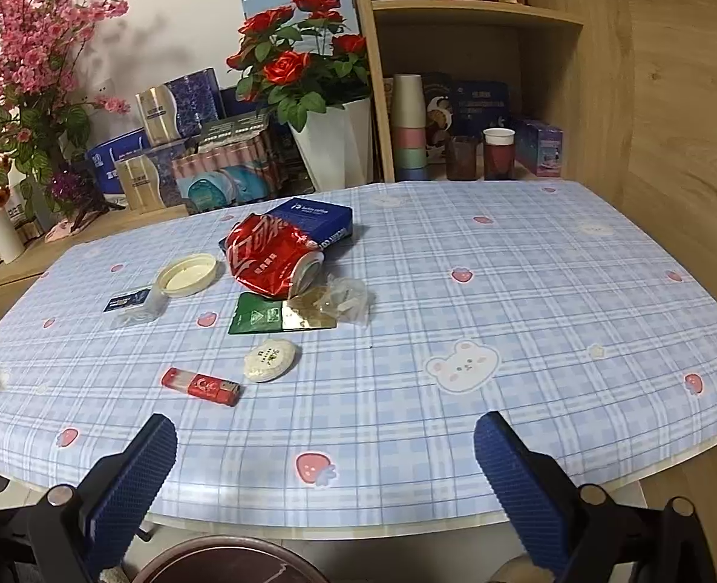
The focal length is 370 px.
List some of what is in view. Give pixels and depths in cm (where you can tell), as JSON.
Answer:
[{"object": "crushed red can", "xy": [271, 260], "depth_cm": 41.0}, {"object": "clear wrapper", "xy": [343, 299]}, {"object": "blue box", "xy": [314, 220], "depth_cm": 49.3}, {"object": "white lid", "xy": [186, 276]}, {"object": "round white packet", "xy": [270, 359], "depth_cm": 32.1}, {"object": "small clear box", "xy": [132, 304]}]

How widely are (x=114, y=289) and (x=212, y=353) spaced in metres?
0.28

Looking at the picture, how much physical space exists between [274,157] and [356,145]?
0.19 m

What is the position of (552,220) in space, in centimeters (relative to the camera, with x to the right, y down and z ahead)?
(30.7, -11.4, 52.5)

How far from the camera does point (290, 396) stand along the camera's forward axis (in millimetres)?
303

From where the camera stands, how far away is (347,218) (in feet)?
1.64

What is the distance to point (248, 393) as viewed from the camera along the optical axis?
308 millimetres

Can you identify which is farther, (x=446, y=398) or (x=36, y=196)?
(x=36, y=196)

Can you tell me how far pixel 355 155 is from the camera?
70.4 cm

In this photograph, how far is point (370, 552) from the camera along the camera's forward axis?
586 mm

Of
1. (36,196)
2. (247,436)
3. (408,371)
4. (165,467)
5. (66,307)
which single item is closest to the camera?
(165,467)

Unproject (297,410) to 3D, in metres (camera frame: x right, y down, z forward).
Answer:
(-0.048, 0.096, 0.290)

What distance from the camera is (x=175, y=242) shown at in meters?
0.61

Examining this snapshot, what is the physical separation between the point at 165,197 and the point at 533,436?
0.97 m

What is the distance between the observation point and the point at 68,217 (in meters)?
0.96

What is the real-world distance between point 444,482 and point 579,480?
10.6 centimetres

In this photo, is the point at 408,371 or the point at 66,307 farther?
the point at 66,307

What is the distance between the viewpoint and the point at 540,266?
42.5cm
